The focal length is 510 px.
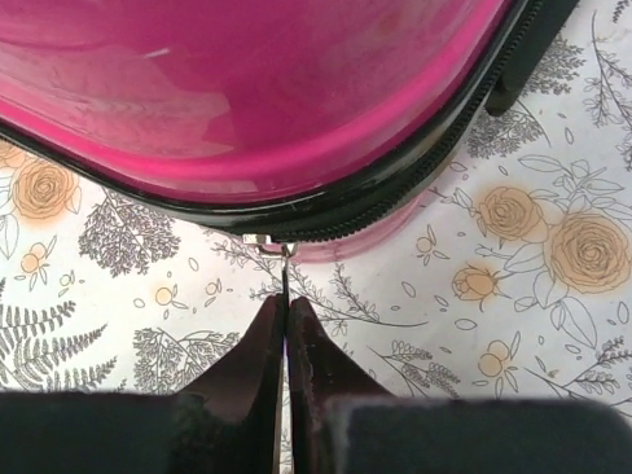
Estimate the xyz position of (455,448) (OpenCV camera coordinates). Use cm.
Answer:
(0.9, 1.4, 3.2)

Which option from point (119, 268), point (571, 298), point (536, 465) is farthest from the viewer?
point (119, 268)

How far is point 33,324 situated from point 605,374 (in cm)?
28.5

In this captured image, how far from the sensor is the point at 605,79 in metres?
0.27

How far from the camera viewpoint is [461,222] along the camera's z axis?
0.26 m

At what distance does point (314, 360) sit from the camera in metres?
0.09

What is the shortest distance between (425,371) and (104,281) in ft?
0.56

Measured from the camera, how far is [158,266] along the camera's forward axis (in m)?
0.26

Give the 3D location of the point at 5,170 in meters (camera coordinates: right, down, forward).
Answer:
(-0.181, -0.039, 0.286)

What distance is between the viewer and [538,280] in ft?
0.80

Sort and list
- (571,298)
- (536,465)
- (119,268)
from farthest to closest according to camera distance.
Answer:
(119,268) > (571,298) > (536,465)

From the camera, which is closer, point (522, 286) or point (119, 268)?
point (522, 286)

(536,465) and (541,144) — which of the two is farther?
(541,144)

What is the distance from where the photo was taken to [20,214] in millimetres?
278

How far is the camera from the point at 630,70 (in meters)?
0.27

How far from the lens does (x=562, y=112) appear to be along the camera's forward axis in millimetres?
263

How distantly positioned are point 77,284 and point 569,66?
11.16 inches

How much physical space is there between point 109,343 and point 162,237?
0.06 metres

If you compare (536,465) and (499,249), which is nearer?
(536,465)

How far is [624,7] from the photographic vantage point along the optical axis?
273 millimetres

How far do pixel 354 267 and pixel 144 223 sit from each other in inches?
4.53

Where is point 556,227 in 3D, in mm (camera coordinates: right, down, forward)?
(116, -5, 250)
